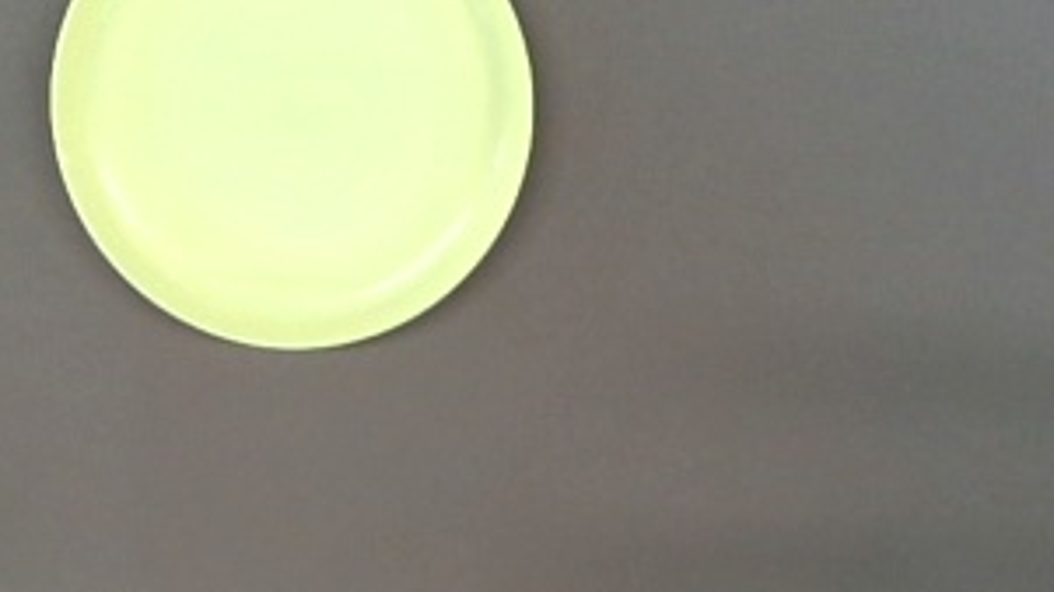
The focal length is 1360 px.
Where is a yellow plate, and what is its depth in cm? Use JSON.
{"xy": [292, 57], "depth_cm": 52.6}
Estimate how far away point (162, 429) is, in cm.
57.8
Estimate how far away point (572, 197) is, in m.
0.541
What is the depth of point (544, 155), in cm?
53.7
